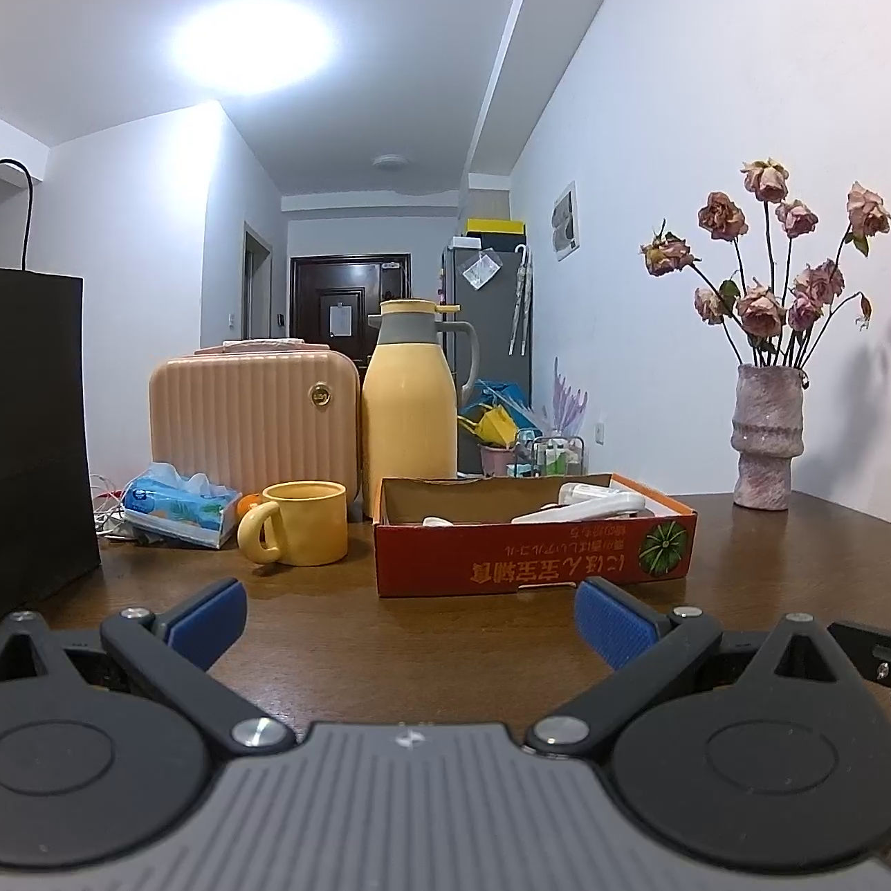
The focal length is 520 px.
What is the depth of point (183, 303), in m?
2.686
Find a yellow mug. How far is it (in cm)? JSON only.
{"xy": [301, 516], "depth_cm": 53.7}
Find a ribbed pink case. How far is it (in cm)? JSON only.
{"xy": [247, 422], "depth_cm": 68.4}
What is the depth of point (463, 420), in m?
3.155
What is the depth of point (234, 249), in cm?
323.6
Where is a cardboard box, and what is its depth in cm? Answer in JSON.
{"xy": [492, 553], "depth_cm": 46.3}
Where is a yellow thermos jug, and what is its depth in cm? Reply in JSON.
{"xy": [408, 400], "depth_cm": 70.1}
